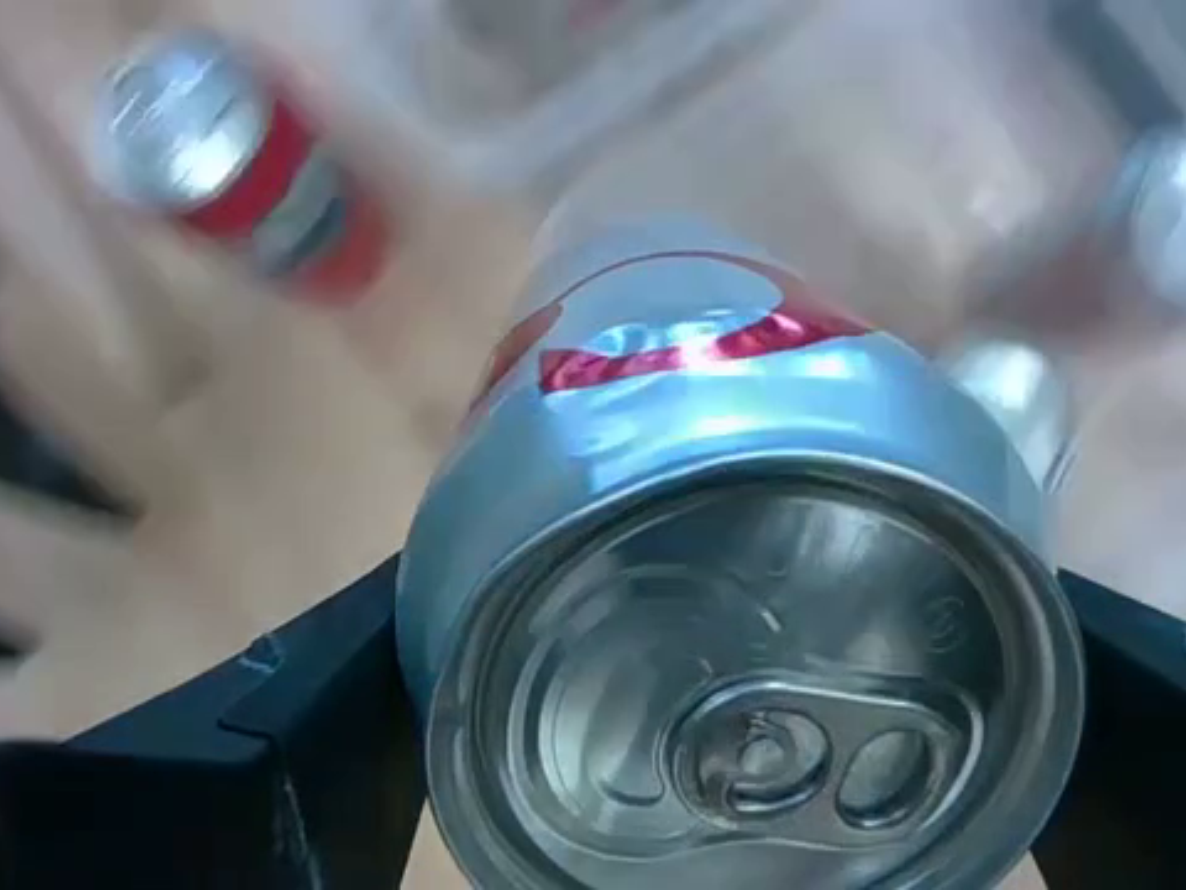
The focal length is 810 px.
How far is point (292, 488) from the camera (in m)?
0.360
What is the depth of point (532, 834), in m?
0.076
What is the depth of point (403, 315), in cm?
36.5
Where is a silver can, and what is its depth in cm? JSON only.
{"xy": [749, 594], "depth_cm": 7.3}
